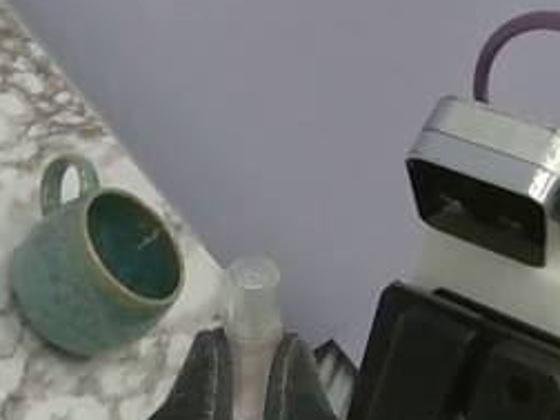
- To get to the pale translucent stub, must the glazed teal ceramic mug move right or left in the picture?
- right
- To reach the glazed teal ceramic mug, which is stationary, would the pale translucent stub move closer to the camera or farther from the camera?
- farther
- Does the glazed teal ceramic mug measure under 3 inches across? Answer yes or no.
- no
